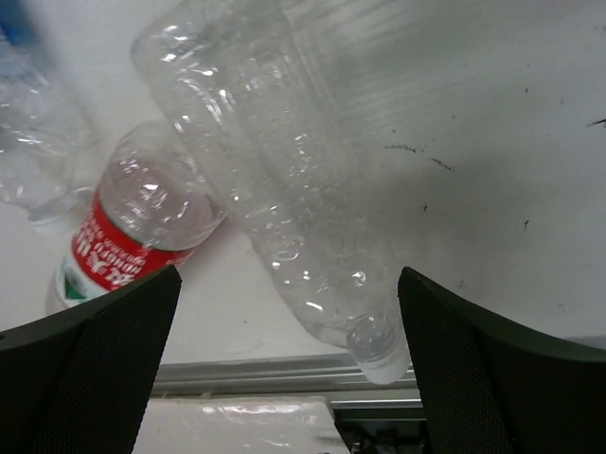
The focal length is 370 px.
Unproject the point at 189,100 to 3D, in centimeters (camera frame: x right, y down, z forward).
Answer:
(-6.2, -7.2, 20.2)

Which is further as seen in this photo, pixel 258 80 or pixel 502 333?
pixel 258 80

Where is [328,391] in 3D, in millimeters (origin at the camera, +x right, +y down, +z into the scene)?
(21, 133, 311)

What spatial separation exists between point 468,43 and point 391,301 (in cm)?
15.2

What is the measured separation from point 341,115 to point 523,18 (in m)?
0.084

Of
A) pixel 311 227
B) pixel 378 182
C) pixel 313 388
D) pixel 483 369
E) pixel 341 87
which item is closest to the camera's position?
pixel 483 369

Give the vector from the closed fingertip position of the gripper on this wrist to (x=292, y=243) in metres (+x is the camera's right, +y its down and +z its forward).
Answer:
(-0.001, -0.010, 0.086)

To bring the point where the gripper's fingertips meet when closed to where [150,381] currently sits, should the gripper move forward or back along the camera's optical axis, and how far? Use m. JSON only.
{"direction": "back", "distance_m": 0.029}

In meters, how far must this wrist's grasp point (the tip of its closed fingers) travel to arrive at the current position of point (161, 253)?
0.077

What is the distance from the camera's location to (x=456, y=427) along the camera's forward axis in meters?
0.089

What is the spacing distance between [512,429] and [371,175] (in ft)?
0.485

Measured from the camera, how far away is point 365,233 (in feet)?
0.717

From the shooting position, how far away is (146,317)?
0.117 metres

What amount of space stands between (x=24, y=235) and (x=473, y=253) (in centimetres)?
33.4

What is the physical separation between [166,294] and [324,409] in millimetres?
231

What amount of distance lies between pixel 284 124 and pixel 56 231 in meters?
0.164

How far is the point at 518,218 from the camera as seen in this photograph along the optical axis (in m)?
0.191

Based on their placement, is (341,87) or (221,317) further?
(221,317)

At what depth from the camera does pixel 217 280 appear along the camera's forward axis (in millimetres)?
270

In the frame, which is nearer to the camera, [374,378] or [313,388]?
[374,378]

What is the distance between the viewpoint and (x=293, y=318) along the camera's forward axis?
0.272 m

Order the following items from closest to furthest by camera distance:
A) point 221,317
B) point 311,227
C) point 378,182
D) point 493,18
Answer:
point 493,18
point 378,182
point 311,227
point 221,317

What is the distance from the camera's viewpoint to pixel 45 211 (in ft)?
0.776

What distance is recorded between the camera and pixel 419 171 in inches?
7.54

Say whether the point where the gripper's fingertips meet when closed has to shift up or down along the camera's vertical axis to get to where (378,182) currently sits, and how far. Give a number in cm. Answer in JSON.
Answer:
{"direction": "up", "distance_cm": 4.4}

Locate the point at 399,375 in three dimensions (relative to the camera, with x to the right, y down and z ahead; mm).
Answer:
(55, 82, 211)

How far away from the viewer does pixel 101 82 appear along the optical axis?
0.685 ft
